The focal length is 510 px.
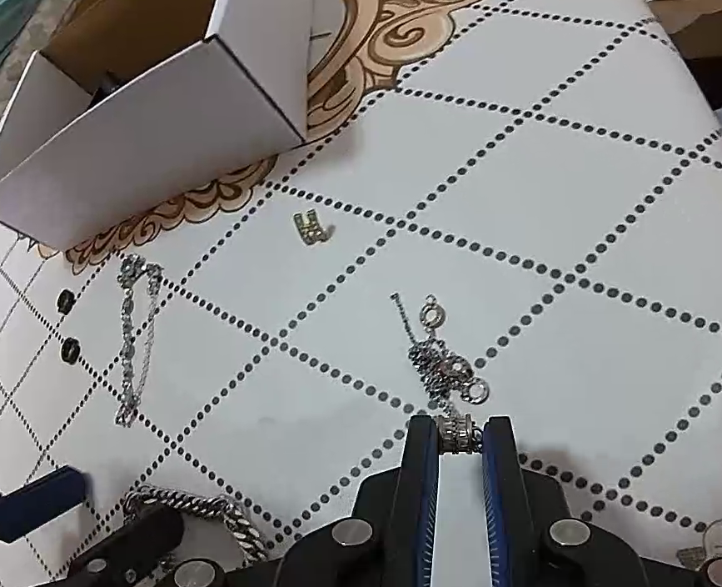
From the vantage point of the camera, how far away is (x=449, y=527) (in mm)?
142

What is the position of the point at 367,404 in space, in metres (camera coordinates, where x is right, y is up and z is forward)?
(0.002, -0.036, 0.166)

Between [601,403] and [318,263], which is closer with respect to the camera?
[601,403]

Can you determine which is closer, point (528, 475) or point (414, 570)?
point (414, 570)

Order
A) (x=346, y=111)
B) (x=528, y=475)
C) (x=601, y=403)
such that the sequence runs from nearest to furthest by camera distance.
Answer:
(x=528, y=475)
(x=601, y=403)
(x=346, y=111)

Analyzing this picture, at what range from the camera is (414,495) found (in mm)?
88

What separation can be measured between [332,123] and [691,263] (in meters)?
0.15

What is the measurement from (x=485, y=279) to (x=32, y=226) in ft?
0.81

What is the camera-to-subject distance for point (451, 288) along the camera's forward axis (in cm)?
16.7

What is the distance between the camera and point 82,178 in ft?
0.71

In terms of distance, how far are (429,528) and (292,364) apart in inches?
4.19

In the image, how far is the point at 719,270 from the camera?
0.13 m

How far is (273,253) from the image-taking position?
20.4cm

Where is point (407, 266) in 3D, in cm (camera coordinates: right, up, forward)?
(1.6, 0.9, 17.7)

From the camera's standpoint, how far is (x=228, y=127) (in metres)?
0.20

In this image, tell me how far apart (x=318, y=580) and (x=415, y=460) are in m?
0.04

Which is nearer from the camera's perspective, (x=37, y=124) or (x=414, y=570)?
(x=414, y=570)

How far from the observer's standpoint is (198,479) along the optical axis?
0.18 meters

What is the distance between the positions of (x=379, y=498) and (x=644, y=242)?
0.12m

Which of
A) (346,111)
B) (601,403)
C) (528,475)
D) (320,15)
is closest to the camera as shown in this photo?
(528,475)

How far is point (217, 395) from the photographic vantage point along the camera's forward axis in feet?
0.64

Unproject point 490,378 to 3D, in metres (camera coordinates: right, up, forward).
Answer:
(0.039, -0.026, 0.152)

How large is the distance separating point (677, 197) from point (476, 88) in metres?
0.09
